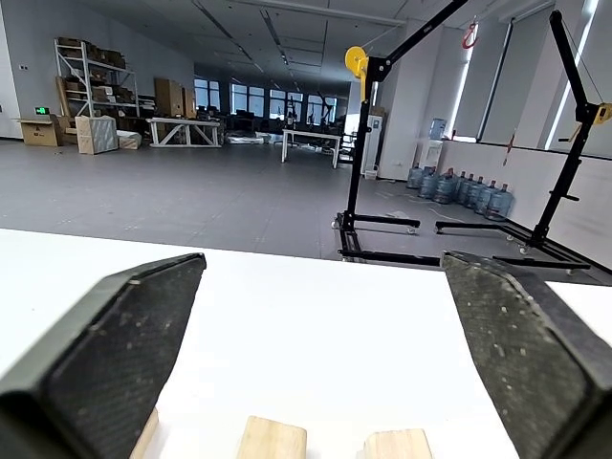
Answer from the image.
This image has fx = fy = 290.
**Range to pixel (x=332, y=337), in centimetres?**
28.3 centimetres.

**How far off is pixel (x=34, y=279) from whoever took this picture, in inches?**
Around 12.3 inches.

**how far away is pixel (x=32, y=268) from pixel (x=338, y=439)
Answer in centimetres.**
My estimate is 38.3 centimetres.

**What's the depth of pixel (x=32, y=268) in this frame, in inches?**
I'd estimate 13.1 inches.

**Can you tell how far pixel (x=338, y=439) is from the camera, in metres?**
Estimated at 0.192 metres.

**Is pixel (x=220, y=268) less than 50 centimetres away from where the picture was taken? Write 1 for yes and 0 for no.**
1

